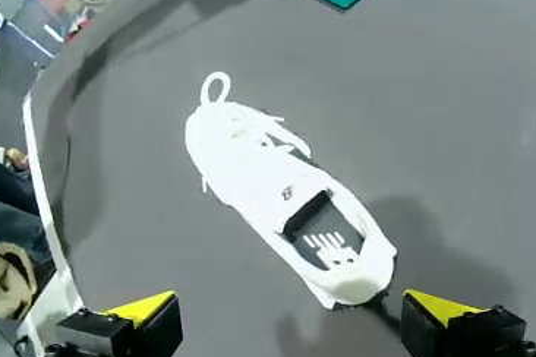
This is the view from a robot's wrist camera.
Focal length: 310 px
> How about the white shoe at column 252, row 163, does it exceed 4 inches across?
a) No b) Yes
a) No
